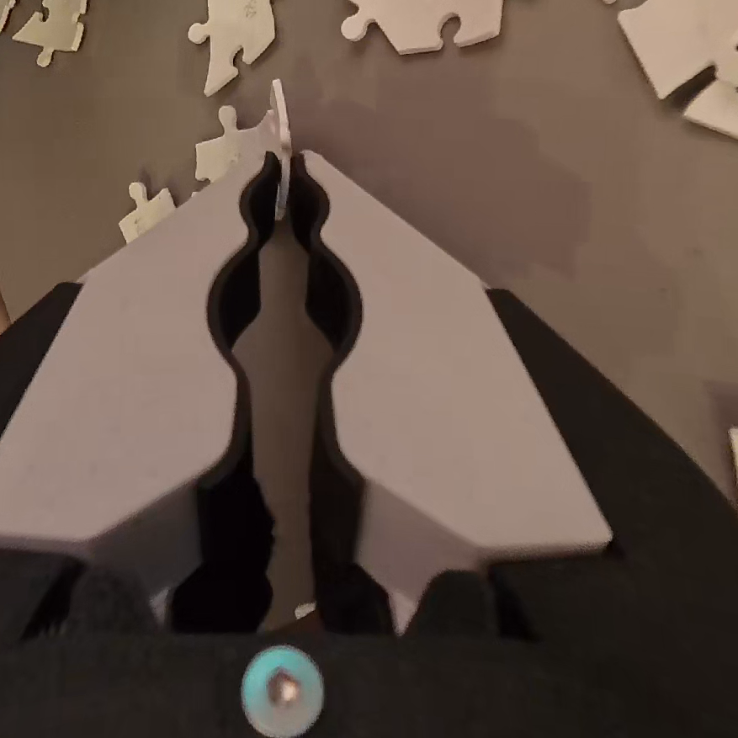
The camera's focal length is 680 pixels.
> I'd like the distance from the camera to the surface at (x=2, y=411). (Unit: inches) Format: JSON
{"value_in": 2.9}
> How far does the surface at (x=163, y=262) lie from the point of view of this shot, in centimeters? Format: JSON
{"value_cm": 9.5}
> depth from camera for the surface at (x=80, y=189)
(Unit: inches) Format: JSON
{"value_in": 8.2}
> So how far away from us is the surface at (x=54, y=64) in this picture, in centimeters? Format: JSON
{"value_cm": 21.3}
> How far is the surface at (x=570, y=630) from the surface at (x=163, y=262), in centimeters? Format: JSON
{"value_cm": 6.6}
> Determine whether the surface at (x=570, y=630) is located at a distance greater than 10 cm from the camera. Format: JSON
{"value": false}
